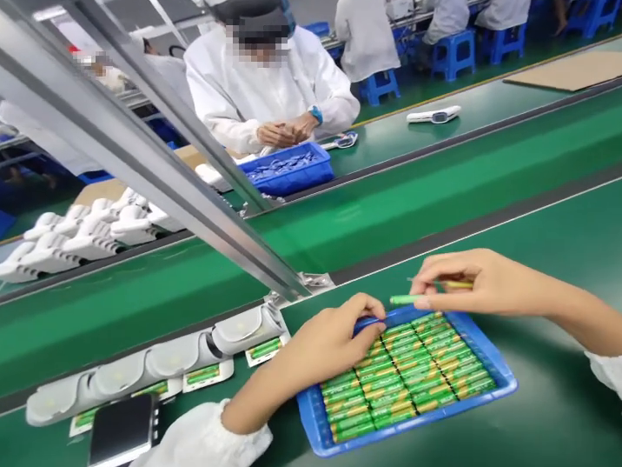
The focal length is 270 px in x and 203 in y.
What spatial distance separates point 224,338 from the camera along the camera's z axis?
1.158 feet

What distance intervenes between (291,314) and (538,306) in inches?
13.76

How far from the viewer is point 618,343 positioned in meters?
0.17

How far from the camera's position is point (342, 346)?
258 mm

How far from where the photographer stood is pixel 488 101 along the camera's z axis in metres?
0.81

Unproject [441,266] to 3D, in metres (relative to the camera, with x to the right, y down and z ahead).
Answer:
(0.128, 0.043, 0.247)

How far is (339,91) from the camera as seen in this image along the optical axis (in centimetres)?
96.7

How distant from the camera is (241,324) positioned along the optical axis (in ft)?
1.18

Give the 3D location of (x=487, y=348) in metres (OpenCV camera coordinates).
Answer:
(0.174, 0.150, 0.233)

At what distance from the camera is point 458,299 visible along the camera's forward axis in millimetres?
223

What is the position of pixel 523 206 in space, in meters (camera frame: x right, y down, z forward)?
(0.388, -0.067, 0.448)

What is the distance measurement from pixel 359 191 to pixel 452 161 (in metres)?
0.24

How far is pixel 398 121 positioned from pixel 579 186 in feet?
2.10

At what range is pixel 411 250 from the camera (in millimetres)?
460

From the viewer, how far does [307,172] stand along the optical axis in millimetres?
695
